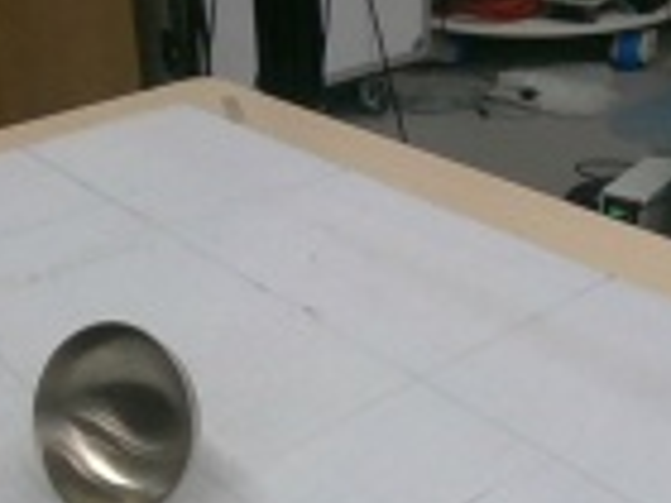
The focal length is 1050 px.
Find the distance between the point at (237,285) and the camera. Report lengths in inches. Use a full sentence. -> The z-distance from the camera to the point at (237,285) is 20.5 in.
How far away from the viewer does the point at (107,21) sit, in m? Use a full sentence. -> The point at (107,21) sits 2.215 m from the camera.
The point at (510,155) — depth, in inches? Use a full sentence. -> The point at (510,155) appears at a camera distance of 98.7 in.
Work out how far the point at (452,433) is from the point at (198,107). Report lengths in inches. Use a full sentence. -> Measured in 3D, the distance from the point at (452,433) to the point at (198,107) is 17.3 in.
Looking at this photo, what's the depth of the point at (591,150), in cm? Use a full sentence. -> The camera is separated from the point at (591,150) by 250.3 cm.
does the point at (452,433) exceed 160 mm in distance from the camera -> Yes
